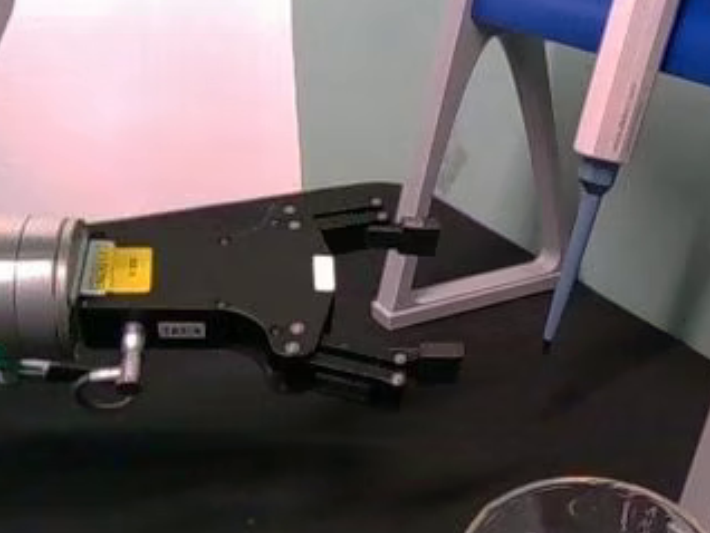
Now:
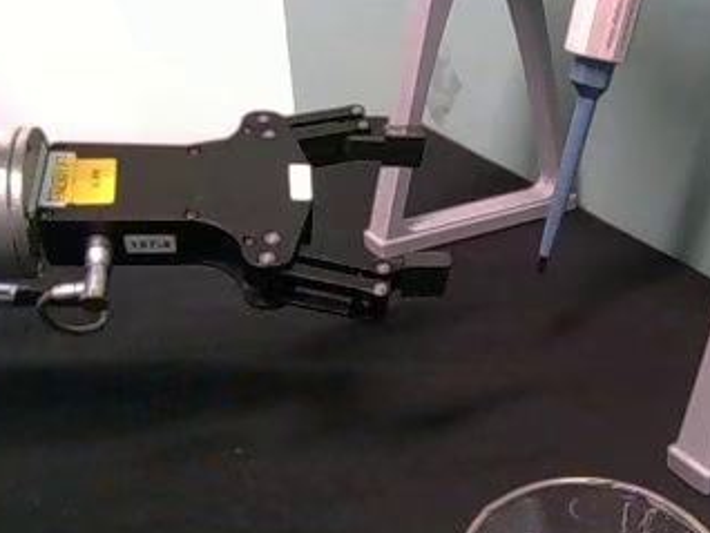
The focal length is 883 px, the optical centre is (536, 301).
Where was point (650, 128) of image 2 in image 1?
[650, 211]
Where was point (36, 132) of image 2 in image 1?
[79, 223]
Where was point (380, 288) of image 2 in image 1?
[397, 378]
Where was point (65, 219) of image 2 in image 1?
[104, 307]
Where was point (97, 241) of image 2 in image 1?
[132, 328]
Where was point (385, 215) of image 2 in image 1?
[393, 286]
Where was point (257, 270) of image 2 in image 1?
[282, 359]
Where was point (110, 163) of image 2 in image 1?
[146, 253]
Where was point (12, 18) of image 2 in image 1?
[33, 78]
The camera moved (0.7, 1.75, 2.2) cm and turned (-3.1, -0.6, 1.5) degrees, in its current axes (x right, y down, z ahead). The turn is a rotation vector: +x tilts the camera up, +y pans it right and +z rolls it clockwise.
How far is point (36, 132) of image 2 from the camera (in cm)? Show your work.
Same point in image 1: (79, 223)
Lens distortion: small
Corrected for the turn = (79, 223) rotated by (3.1, 0.6, -1.5) degrees = (86, 187)
Parallax in y = 187 − 132 = 55 px
Pixels from centre = 187 − 301 = -114 px
Depth = (focal length × move down − pixels from centre × move ahead) ÷ parallax = (883 × 1.75 − (-114) × 2.2) ÷ 55 = (1545.25 − (-250.8)) ÷ 55 = 1796.05 ÷ 55 = 32.7 cm
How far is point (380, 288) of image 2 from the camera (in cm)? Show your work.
Same point in image 1: (397, 378)
Lens distortion: small
Corrected for the turn = (397, 378) rotated by (3.1, 0.6, -1.5) degrees = (408, 333)
Parallax in y = 333 − 288 = 45 px
Pixels from centre = 333 − 301 = 32 px
Depth = (focal length × move down − pixels from centre × move ahead) ÷ parallax = (883 × 1.75 − 32 × 2.2) ÷ 45 = (1545.25 − 70.4) ÷ 45 = 1474.85 ÷ 45 = 32.8 cm
